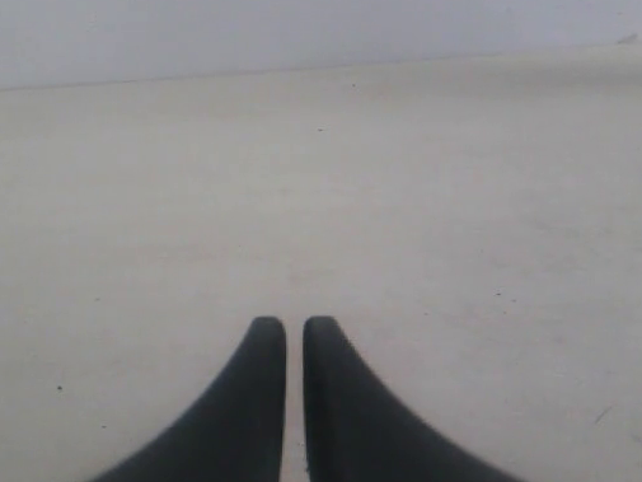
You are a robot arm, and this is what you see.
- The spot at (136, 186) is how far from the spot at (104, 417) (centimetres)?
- 20.5 cm
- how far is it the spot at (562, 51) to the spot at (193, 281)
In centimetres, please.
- 48.5 cm
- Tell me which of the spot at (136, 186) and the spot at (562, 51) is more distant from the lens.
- the spot at (562, 51)
